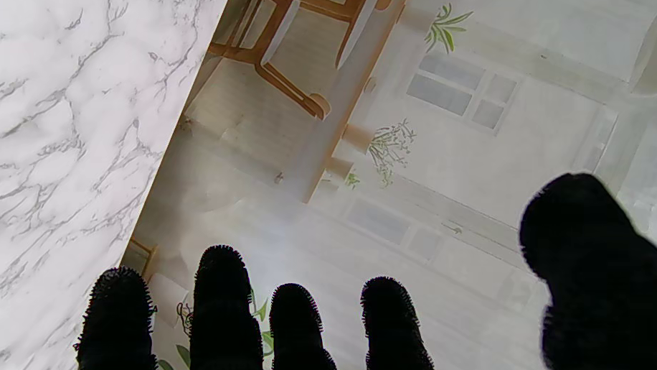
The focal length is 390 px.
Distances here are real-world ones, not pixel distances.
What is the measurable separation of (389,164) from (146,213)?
0.387m

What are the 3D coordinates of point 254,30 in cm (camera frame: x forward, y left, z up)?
(69.1, 13.1, 27.1)

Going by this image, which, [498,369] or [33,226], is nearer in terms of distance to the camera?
[33,226]

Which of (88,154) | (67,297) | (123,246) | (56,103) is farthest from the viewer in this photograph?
(123,246)

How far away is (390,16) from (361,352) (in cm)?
54.5

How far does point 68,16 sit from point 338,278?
49.9 cm

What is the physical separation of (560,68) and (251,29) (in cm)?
50.5

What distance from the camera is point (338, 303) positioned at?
2.068 feet

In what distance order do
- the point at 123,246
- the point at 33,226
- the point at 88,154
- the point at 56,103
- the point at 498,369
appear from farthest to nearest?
1. the point at 498,369
2. the point at 123,246
3. the point at 88,154
4. the point at 33,226
5. the point at 56,103

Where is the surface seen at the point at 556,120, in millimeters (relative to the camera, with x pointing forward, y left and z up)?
(590, -340, 96)

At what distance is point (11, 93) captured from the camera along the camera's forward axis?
23.7 centimetres

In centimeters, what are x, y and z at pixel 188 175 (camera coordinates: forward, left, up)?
(62.0, 22.3, 1.5)

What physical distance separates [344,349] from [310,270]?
0.136m

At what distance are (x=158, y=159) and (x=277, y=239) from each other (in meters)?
0.233

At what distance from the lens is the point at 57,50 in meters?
0.256

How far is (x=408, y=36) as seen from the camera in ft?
2.101

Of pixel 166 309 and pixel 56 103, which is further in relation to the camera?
pixel 166 309

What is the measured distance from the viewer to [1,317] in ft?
1.075

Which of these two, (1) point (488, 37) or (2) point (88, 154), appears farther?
(1) point (488, 37)

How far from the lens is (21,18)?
218 millimetres

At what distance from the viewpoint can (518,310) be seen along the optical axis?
1.899 feet

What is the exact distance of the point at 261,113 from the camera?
0.676 meters

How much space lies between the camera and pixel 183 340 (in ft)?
1.970
